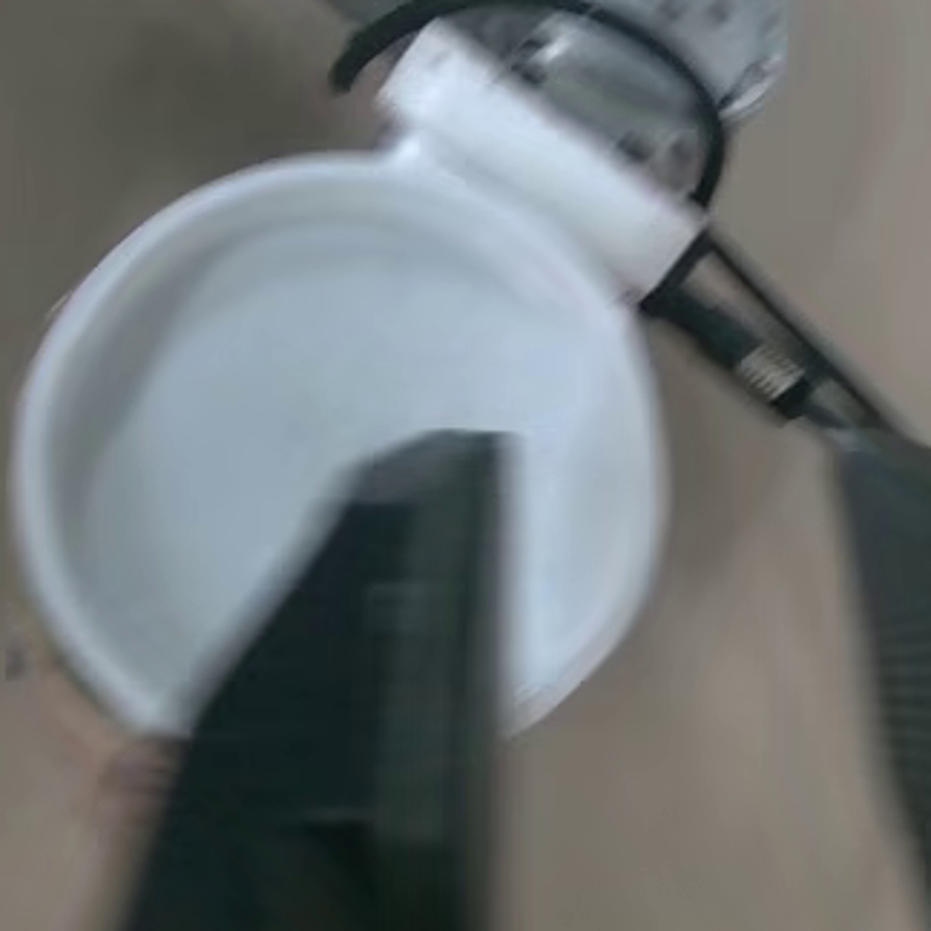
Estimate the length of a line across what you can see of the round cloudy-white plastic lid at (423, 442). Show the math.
True size ≈ 6.7 cm
Edges: (14, 449), (658, 438)
Apparent size = √((658 - 14)² + (449 - 438)²) = 644 px
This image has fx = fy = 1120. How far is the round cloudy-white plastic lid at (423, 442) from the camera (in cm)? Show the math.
Distance from the camera = focal length × true size / apparent size = 1120 × 6.7 / 644 = 11.7 cm
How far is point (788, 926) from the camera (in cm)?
25.6
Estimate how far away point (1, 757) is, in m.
0.21
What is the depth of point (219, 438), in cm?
11.7
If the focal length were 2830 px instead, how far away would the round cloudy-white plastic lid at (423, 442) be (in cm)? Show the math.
Distance from the camera = focal length × true size / apparent size = 2830 × 6.7 / 644 = 29.4 cm
